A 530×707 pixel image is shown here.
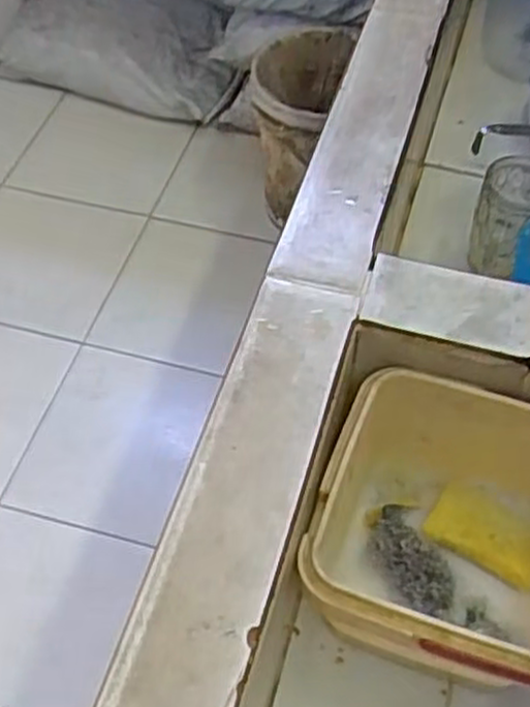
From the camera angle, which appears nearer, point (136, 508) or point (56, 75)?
point (136, 508)

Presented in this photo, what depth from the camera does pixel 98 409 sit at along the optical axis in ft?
5.864

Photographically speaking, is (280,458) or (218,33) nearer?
(280,458)

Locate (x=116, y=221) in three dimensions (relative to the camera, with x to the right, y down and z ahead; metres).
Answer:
(-0.404, -0.355, 2.220)

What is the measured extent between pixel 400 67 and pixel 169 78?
1.676m

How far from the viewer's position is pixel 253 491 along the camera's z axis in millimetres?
546

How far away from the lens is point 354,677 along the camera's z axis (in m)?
0.673

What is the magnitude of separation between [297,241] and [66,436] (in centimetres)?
117.0

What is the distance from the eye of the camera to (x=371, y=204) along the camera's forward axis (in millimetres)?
723

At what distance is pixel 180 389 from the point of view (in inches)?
71.95

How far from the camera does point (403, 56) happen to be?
0.835m

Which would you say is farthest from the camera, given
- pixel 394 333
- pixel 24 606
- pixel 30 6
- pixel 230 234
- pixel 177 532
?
pixel 30 6

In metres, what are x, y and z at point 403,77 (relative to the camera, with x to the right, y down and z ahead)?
(0.137, -0.272, 0.809)

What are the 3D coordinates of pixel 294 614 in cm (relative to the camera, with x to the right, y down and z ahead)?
(2.7, 23.6, 70.9)

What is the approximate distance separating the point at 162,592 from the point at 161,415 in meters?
1.273

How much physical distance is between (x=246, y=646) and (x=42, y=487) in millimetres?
1249

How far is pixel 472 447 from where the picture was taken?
2.289ft

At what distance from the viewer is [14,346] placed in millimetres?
1921

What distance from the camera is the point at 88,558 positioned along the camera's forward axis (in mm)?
1545

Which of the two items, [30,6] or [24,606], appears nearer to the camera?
[24,606]

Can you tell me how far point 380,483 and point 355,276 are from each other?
20.5 centimetres

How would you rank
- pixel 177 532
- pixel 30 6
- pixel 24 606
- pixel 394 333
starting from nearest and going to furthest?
1. pixel 177 532
2. pixel 394 333
3. pixel 24 606
4. pixel 30 6

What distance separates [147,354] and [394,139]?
4.004ft
